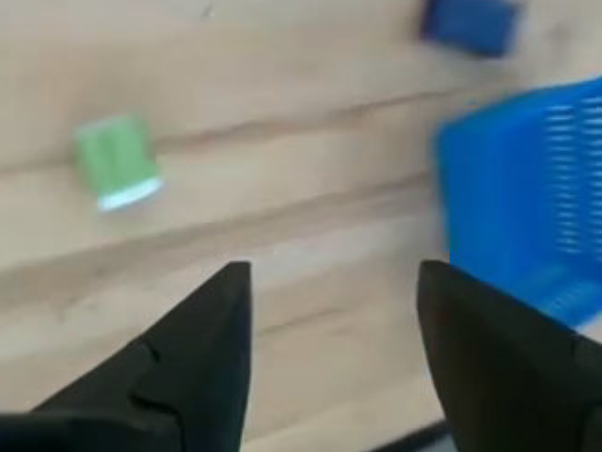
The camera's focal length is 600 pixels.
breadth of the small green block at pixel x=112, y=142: 31 mm
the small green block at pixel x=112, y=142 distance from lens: 260 mm
